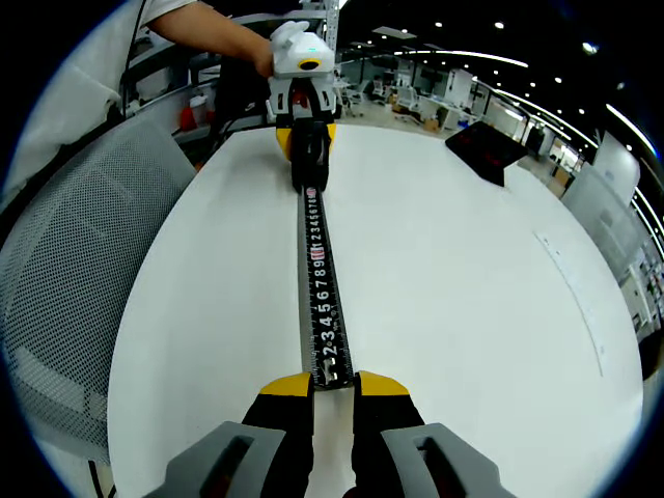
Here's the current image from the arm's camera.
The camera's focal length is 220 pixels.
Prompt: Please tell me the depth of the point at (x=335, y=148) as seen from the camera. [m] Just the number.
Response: 0.378

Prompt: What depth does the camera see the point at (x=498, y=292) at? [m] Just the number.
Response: 0.189

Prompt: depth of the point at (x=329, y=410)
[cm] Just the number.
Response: 11.8

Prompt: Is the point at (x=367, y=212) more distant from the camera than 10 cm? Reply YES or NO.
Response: YES

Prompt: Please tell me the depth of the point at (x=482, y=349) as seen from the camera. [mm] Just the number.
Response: 149

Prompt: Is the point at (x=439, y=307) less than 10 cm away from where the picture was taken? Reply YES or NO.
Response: NO

